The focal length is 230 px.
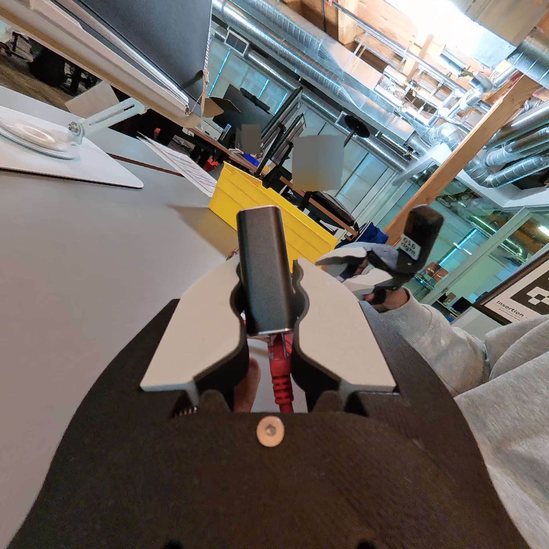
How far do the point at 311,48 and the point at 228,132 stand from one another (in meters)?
2.116

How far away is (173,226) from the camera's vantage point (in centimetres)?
34.0

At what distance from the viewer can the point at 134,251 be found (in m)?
0.242

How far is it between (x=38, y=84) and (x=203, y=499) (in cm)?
470.3

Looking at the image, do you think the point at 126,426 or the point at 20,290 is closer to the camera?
the point at 126,426

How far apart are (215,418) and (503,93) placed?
3.665m

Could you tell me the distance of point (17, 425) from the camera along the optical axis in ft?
0.330

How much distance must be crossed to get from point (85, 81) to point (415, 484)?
189.69 inches

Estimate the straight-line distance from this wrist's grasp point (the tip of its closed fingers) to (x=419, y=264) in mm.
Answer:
320

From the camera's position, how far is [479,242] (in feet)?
16.137

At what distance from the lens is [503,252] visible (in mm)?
3819

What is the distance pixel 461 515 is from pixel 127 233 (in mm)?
308

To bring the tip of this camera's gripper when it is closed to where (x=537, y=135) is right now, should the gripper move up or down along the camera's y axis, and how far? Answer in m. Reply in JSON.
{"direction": "up", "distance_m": 1.283}

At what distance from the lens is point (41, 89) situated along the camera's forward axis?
2.775 metres

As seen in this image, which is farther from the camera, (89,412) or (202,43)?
(202,43)

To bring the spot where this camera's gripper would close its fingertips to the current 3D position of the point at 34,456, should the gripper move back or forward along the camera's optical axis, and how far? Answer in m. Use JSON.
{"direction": "back", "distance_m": 0.048}

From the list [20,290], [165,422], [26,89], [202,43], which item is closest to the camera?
[165,422]

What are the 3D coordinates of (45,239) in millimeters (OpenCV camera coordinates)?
(-185, -28, 187)

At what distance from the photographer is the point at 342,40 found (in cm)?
393.6

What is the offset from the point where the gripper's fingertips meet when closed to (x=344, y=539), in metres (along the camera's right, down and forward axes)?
(0.013, 0.052, -0.107)

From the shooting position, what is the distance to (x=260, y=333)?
0.311 feet

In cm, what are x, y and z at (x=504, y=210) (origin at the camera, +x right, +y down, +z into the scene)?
(357.0, -100.1, 357.5)

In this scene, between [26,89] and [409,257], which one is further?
[26,89]

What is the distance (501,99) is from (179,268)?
11.521ft

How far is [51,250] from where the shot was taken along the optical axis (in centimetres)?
18.2

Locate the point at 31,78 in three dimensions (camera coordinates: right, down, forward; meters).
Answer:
(-3.016, -2.428, 2.853)

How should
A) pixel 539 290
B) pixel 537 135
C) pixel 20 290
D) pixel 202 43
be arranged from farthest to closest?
pixel 537 135 → pixel 539 290 → pixel 202 43 → pixel 20 290
